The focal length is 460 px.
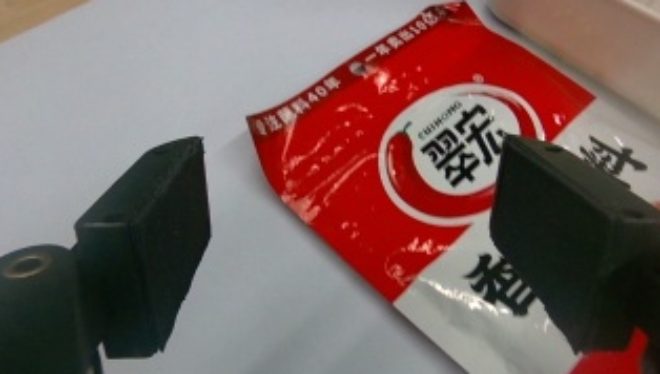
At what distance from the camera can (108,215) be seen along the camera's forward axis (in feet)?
0.241

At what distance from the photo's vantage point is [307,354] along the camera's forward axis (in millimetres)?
166

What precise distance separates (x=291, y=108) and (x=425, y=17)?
0.099 metres

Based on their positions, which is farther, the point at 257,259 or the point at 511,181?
the point at 257,259

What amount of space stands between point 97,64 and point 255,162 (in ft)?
0.355

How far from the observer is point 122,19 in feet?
0.844

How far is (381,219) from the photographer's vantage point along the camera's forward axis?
7.51 inches

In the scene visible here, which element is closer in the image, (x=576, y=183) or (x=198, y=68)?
(x=576, y=183)

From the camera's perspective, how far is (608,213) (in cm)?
7.5

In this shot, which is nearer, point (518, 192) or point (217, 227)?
point (518, 192)

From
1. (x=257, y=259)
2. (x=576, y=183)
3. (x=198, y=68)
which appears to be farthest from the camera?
(x=198, y=68)

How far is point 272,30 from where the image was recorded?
0.257 metres

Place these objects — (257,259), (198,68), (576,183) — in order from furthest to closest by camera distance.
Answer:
(198,68) > (257,259) > (576,183)

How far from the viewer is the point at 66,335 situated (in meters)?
0.058

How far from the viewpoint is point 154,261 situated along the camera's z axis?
0.253 feet

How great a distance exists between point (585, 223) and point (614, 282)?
0.011 meters

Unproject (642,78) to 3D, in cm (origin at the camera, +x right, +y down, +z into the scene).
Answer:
(14.4, -5.0, 21.1)

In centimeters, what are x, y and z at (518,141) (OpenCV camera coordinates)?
(4.1, -1.0, 10.0)

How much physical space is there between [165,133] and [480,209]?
0.148 m

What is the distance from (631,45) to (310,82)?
5.87 inches

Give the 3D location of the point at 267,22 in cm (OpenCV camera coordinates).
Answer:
(-3.6, -9.4, 26.0)

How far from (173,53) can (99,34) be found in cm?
4.5

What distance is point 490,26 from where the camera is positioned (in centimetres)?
26.2
